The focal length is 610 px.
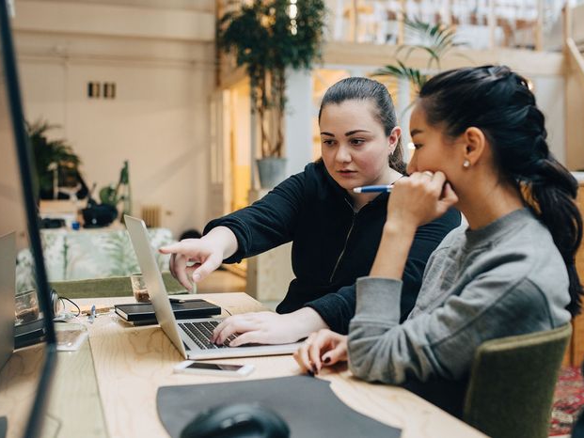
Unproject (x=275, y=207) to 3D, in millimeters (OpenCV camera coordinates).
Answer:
(-50, -35, 1791)

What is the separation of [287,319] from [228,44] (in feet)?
16.1

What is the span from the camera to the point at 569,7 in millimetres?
7408

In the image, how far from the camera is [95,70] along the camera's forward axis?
8.56m

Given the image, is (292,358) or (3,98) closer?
(3,98)

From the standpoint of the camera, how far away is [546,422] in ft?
3.29

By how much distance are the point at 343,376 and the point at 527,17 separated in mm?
7631

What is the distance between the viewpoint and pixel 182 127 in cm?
900

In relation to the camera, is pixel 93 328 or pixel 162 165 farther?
pixel 162 165

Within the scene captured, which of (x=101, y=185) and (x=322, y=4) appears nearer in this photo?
(x=322, y=4)

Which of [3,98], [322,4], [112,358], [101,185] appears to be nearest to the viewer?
[3,98]

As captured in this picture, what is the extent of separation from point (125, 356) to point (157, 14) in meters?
8.05

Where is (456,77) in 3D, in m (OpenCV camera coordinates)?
(0.29, -0.25, 1.11)

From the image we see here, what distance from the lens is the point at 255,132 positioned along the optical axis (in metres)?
7.31

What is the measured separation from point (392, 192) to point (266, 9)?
472 cm

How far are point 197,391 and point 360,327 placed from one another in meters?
0.29

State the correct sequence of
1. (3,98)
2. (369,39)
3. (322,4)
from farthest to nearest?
(369,39)
(322,4)
(3,98)

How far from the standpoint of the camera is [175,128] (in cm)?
896

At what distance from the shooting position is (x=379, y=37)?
720 cm

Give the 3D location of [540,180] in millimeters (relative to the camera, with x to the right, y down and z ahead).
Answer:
(427, -66, 1072)

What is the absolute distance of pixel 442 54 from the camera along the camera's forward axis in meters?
6.47

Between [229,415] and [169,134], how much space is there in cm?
858

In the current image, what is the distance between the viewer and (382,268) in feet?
3.43
